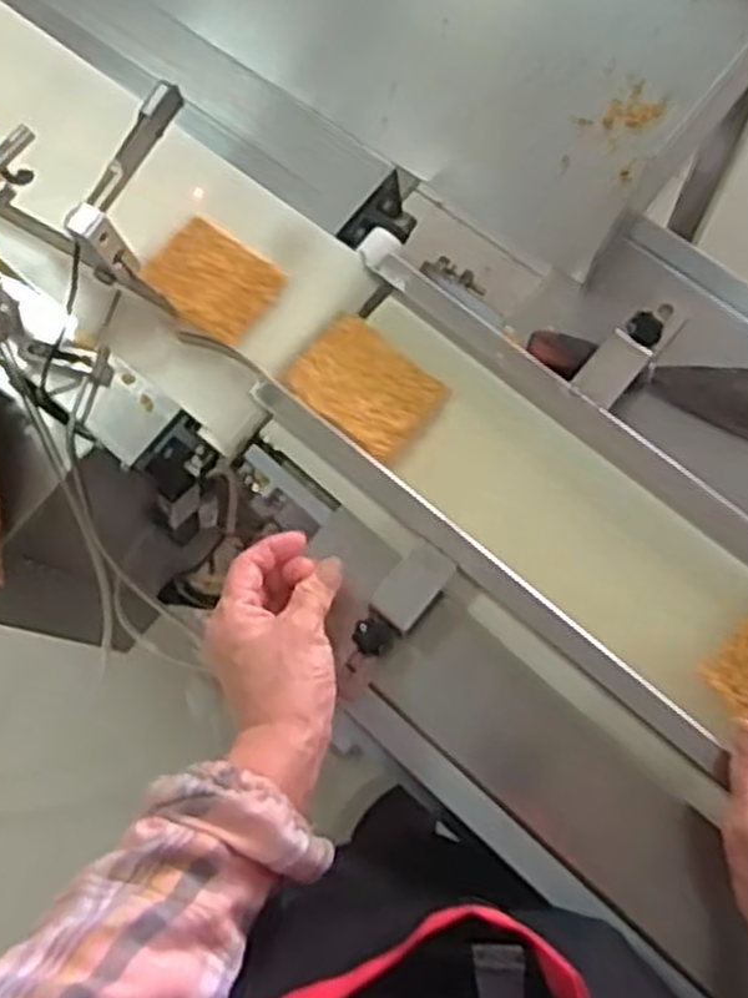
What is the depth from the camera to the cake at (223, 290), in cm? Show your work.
Edge pixels: (165, 242), (262, 317)
Real size across the line of sight ~ 8.8 cm
Apparent size = sqrt((262 - 165)**2 + (317 - 242)**2) = 123 px
Focal length ~ 980 px
Depth = focal length * real size / apparent size = 980 * 8.8 / 123 = 70.1 cm
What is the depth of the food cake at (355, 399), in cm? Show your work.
Edge pixels: (310, 342), (421, 432)
Real size across the line of sight ~ 9.6 cm
Apparent size = sqrt((421 - 310)**2 + (432 - 342)**2) = 143 px
Depth = focal length * real size / apparent size = 980 * 9.6 / 143 = 65.8 cm
